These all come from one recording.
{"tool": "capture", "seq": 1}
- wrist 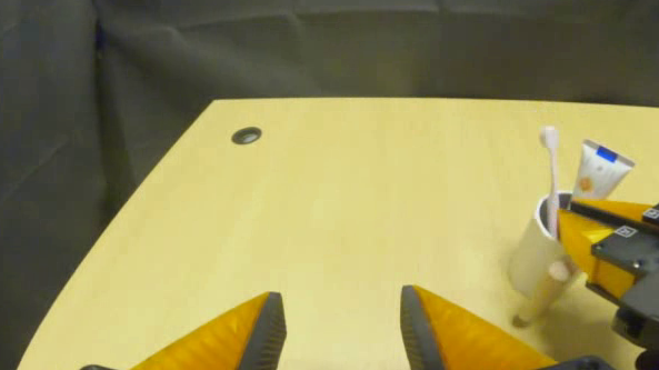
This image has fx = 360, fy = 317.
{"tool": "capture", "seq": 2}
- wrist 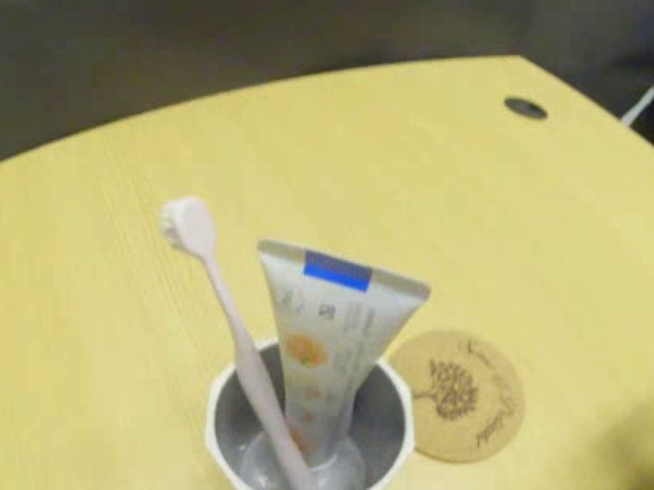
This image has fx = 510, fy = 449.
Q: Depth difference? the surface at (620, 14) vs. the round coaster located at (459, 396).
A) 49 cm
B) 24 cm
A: B
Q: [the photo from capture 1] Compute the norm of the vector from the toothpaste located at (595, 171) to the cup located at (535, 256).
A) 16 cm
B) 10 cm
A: B
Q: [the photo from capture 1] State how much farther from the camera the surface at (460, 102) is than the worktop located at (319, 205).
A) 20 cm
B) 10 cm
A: A
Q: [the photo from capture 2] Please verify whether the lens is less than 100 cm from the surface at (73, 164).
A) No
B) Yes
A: B
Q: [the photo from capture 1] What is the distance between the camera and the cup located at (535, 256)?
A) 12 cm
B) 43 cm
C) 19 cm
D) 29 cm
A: D
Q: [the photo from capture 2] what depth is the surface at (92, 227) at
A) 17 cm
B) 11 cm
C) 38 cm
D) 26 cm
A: C
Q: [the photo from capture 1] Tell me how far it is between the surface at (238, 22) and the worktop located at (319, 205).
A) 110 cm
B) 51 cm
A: B
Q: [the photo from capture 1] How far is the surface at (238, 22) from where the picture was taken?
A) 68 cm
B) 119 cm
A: A
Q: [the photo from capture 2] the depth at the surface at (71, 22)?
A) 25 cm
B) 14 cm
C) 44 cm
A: C
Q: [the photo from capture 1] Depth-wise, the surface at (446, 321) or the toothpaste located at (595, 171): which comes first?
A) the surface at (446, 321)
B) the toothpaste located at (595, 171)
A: A
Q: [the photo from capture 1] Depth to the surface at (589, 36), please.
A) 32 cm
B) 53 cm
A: B
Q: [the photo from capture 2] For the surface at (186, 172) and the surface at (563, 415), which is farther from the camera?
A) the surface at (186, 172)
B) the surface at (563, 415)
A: A
